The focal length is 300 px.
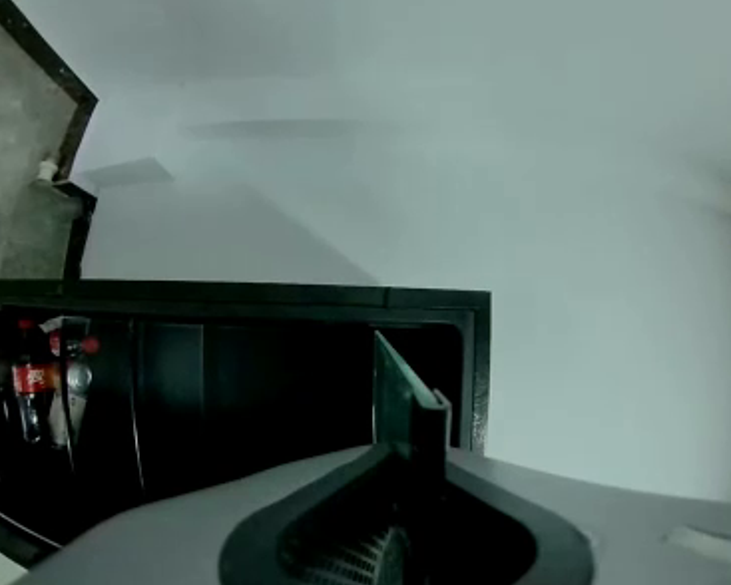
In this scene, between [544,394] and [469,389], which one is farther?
[544,394]

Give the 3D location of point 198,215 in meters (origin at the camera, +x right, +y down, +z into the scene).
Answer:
(-0.400, -0.183, 0.675)

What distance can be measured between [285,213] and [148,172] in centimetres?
40.0

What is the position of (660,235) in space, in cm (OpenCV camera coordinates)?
(96.9, -20.5, 71.7)

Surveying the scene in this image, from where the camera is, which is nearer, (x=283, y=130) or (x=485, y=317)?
(x=485, y=317)

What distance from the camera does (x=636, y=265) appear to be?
703 millimetres

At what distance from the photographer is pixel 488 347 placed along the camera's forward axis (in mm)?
283

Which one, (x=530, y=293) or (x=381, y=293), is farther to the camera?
(x=530, y=293)

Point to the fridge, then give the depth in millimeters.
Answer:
(202,394), 562 millimeters

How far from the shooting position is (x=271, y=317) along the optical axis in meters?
0.28

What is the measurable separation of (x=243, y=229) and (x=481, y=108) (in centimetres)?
68.2

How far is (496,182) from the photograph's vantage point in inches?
27.63

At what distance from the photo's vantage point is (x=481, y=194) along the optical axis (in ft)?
2.29

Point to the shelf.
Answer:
(417, 406)

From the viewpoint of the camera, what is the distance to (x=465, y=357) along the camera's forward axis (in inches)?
11.05

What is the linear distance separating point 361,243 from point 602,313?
2.248 feet

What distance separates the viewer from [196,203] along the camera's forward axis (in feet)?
2.22

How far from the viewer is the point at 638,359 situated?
671mm

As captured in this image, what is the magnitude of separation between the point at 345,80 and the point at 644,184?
39.19 inches
